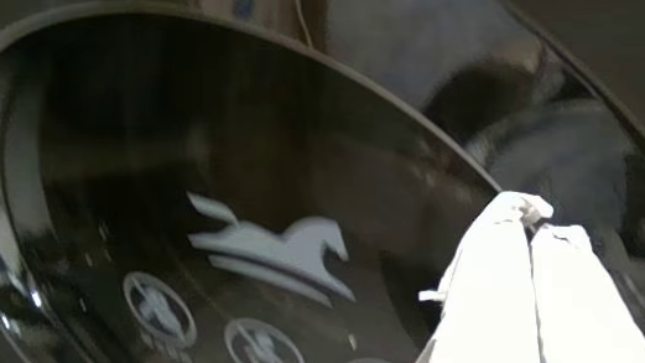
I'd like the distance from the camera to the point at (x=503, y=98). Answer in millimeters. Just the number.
284

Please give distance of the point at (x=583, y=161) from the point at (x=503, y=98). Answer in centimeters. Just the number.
3.8

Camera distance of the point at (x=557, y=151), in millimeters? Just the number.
289

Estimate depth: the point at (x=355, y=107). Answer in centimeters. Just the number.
31.8

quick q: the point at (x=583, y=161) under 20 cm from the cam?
nope

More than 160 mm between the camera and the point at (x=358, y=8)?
yep

